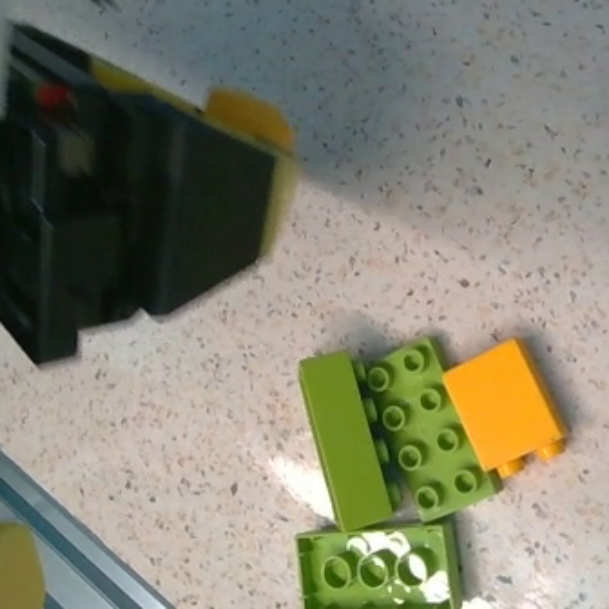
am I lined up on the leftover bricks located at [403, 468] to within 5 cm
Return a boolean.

false

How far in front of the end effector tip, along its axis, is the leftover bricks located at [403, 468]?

About 0.142 m along the axis.

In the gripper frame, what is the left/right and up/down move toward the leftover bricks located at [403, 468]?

It's 0.007 m right and 0.105 m down.

